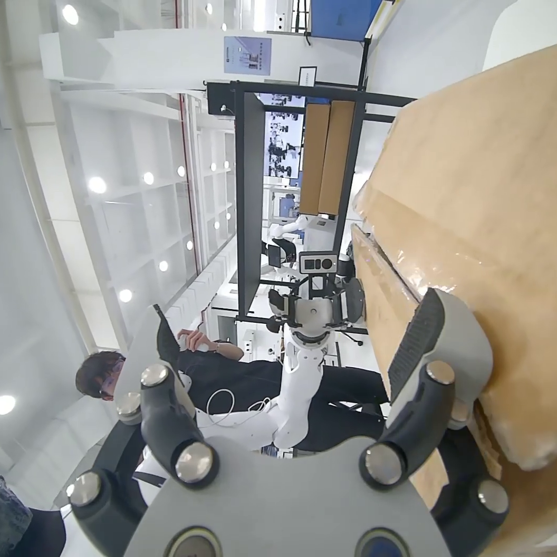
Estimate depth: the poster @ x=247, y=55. The distance between the lens and the poster @ x=247, y=55 is 2838 millimeters.
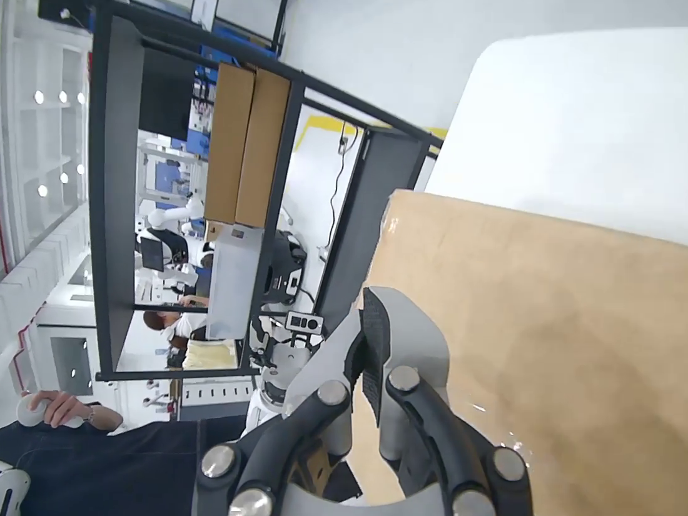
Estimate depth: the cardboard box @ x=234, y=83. The distance between the lens and the cardboard box @ x=234, y=83 is 522 millimeters.
